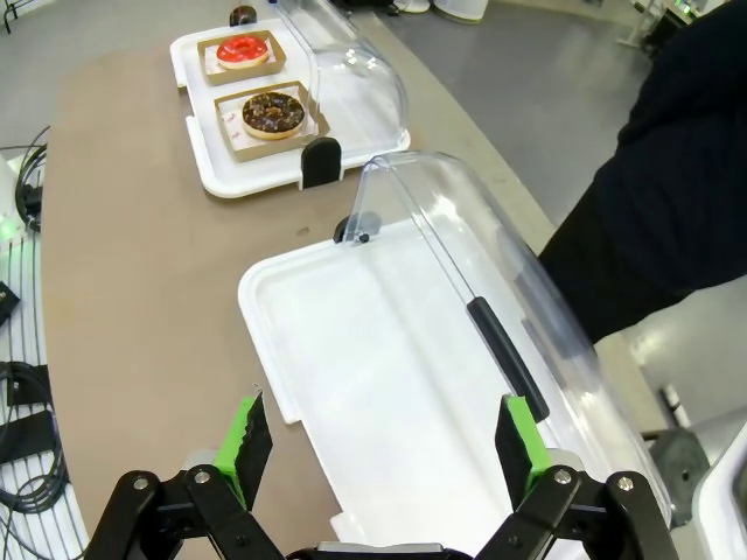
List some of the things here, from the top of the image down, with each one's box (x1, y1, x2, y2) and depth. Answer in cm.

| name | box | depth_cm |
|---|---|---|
| white tray with lid | [170, 0, 410, 198] | 65.3 |
| brown cardboard tray | [197, 30, 286, 85] | 60.9 |
| red frosted donut | [217, 36, 268, 69] | 63.4 |
| brown cardboard tray | [214, 80, 329, 162] | 53.3 |
| chocolate donut | [242, 92, 305, 140] | 57.3 |
| white tray with lid | [238, 153, 669, 554] | 46.6 |

